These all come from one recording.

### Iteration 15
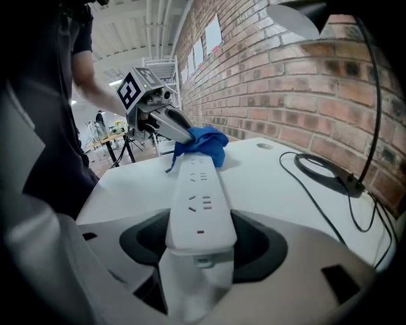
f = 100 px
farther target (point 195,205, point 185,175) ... point 185,175

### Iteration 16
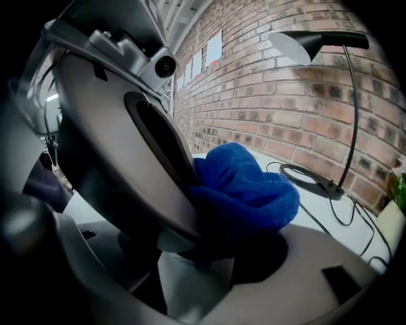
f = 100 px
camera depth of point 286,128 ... 28.3 cm
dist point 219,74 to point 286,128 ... 56.4 cm
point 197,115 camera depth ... 88.3 cm
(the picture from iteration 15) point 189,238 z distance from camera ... 6.2 cm
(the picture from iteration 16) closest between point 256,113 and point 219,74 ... point 256,113

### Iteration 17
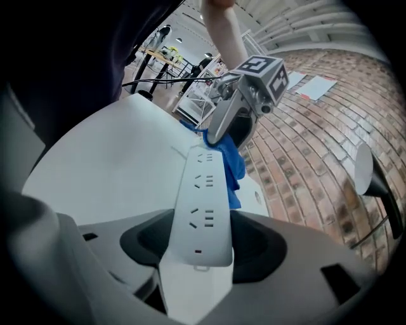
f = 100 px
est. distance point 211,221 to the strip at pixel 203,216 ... 0.9 cm
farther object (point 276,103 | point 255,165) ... point 255,165
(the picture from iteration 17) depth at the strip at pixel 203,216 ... 8.3 cm
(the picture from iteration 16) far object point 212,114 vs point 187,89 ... point 187,89
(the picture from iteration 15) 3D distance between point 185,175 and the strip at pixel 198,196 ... 3.7 cm
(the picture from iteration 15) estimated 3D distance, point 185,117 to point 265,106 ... 35.2 cm
